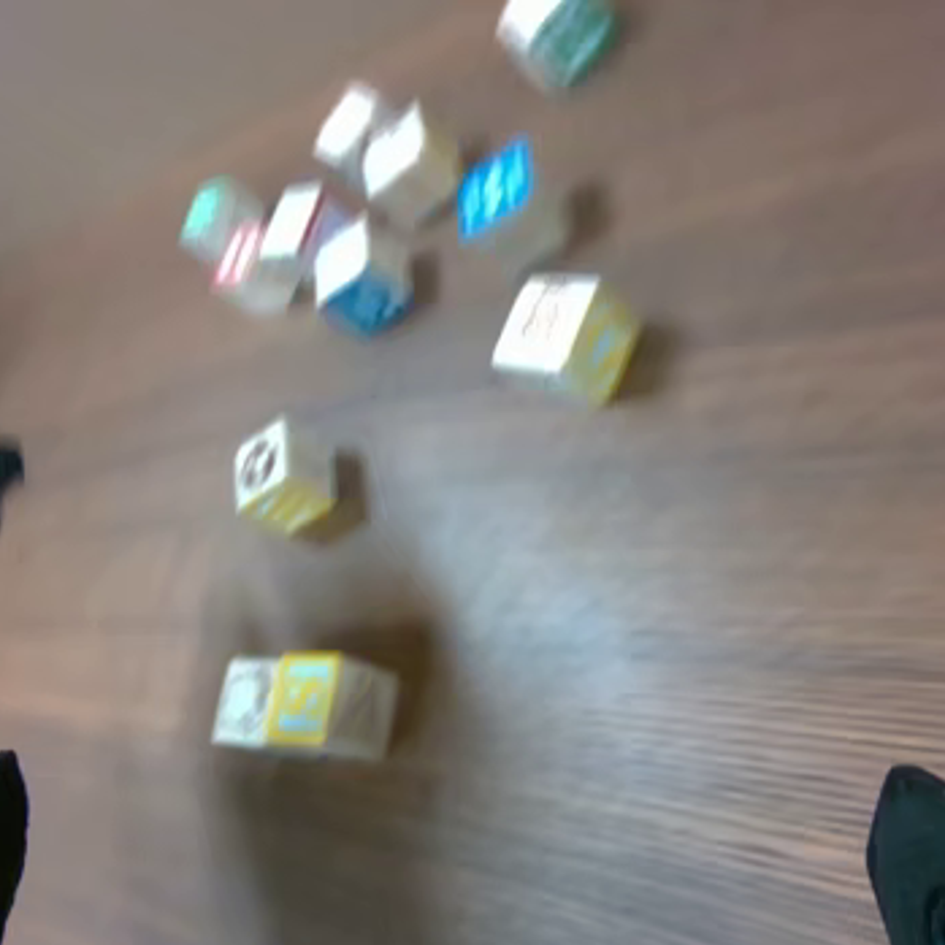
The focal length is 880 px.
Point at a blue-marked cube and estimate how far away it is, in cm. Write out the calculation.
Location: (364, 255)
Endpoints: (328, 243), (401, 315)
Apparent size = sqrt((401 - 328)^2 + (315 - 243)^2) = 103 px
True size ≈ 4.5 cm
Distance from the camera = focal length * true size / apparent size = 880 * 4.5 / 103 = 38.4 cm
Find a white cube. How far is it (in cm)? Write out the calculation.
Location: (412, 163)
Endpoints: (377, 136), (446, 205)
Apparent size = sqrt((446 - 377)^2 + (205 - 136)^2) = 98 px
True size ≈ 4.4 cm
Distance from the camera = focal length * true size / apparent size = 880 * 4.4 / 98 = 39.5 cm
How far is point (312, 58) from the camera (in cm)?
50.8
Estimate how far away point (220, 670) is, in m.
0.374
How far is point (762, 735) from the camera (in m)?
0.228
